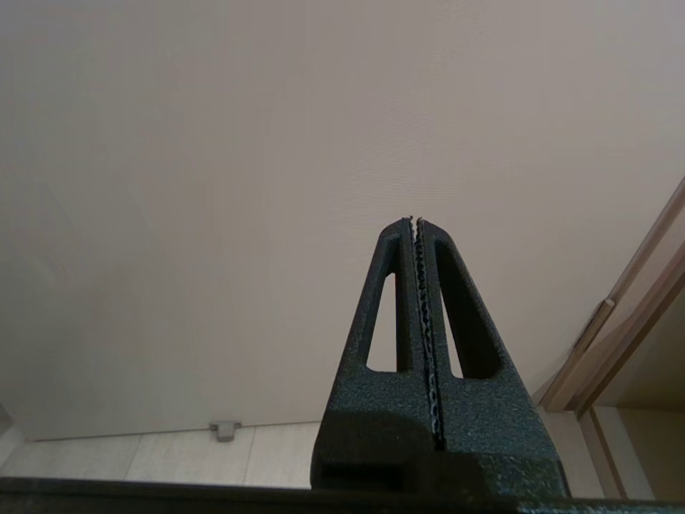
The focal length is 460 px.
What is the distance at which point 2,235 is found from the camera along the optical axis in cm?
50.0

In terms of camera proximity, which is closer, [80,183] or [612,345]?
[80,183]

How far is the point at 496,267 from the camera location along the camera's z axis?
61.6cm

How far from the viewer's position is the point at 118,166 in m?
0.462

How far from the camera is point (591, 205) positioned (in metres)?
0.556

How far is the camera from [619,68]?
0.440 meters

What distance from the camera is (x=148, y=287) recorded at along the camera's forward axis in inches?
22.56

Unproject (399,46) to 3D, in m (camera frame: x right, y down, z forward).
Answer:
(0.052, -0.190, 0.415)

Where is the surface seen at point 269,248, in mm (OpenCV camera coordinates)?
(-86, -10, 555)

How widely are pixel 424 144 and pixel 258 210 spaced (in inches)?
7.62

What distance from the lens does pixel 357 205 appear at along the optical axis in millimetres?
526

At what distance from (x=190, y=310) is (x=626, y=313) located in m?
0.636

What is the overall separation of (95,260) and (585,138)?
562 millimetres

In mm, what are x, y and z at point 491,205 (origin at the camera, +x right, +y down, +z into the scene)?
(178, -62, 543)

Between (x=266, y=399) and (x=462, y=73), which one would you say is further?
(x=266, y=399)

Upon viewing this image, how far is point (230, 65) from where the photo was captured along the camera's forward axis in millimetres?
413

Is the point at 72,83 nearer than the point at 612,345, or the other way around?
the point at 72,83

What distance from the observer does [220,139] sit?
45.6cm

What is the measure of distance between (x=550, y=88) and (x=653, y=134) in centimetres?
14.9

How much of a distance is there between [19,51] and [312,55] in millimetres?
237

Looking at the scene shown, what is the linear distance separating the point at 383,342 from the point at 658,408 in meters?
0.564
